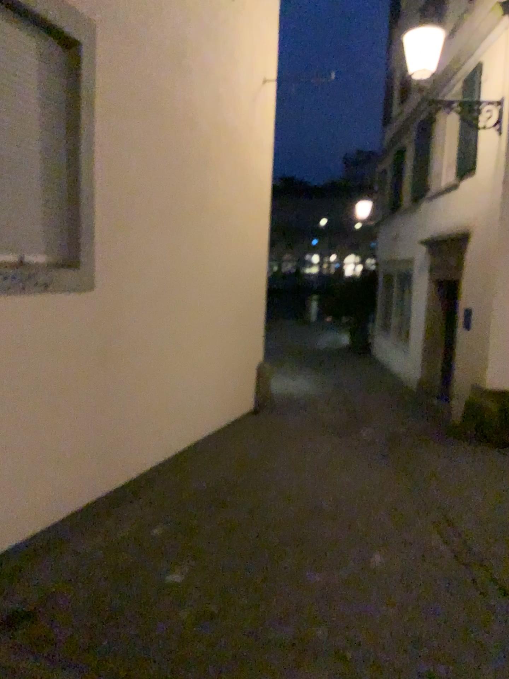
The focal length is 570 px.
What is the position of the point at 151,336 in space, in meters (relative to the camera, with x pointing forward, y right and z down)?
(4.42, -0.80, 0.04)

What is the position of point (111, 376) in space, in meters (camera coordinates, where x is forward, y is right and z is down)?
(3.87, -0.97, 0.30)

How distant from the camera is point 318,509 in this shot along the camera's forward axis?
163 inches

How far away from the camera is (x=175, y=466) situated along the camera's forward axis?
15.8 feet

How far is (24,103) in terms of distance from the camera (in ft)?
9.63

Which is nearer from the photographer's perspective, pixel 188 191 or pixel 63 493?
pixel 63 493

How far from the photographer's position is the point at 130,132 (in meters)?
3.87

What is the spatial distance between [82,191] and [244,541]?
7.62 ft

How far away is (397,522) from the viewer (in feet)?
13.1

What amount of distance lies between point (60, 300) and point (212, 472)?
2.22 metres

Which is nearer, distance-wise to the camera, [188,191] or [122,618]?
[122,618]

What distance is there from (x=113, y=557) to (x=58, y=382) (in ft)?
3.34

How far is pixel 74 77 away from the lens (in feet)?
10.7

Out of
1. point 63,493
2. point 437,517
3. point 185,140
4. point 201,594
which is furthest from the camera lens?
point 185,140

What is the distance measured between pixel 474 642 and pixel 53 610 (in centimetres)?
188

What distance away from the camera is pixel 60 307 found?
3234mm

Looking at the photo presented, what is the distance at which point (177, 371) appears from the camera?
500 cm

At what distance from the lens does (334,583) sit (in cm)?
298

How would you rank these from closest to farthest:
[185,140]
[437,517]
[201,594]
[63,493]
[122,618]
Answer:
[122,618] → [201,594] → [63,493] → [437,517] → [185,140]

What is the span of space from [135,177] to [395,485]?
10.7ft

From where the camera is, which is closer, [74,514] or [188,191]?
[74,514]

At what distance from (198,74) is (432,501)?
13.4 ft

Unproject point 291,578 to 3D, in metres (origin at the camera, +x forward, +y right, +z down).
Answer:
(3.00, 0.20, 1.30)
